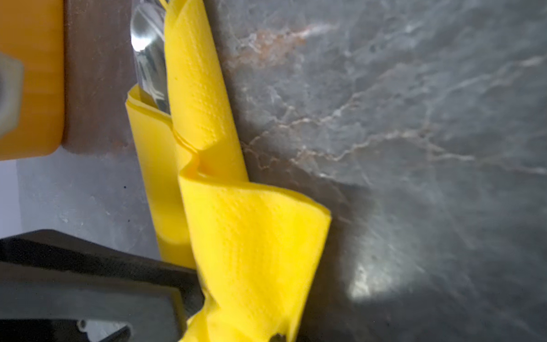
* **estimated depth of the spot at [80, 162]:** 25.5cm.
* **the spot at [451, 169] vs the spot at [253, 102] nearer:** The spot at [451, 169].
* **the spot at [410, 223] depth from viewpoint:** 7.1cm.
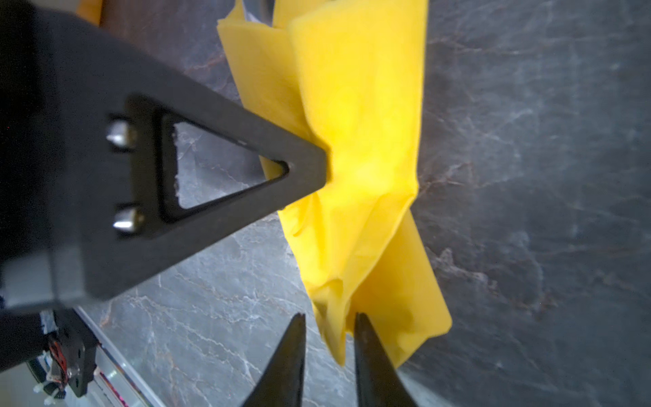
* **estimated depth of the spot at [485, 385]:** 8.9cm.
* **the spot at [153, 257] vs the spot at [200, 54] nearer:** The spot at [153, 257].
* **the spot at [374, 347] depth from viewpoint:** 7.3cm.
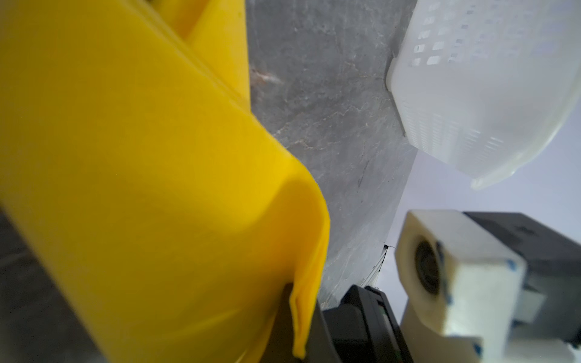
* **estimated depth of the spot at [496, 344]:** 6.2cm.
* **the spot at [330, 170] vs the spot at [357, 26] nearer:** The spot at [357, 26].
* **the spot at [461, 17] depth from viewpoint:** 14.8cm.
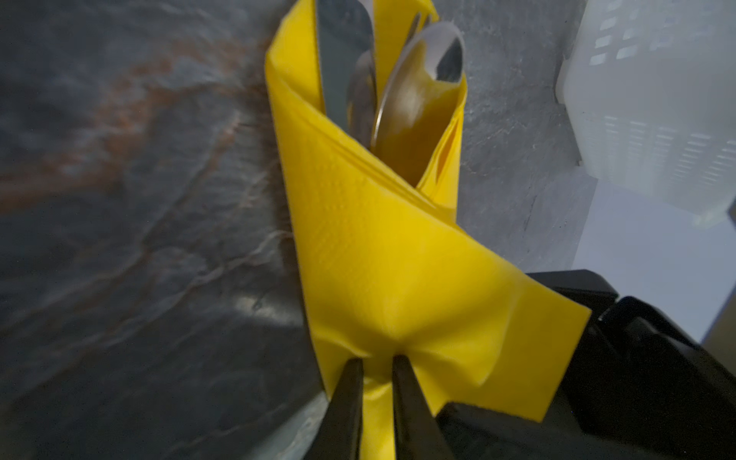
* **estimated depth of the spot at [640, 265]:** 45.7cm.
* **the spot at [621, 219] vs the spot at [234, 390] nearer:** The spot at [234, 390].
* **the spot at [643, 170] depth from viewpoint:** 21.3cm.
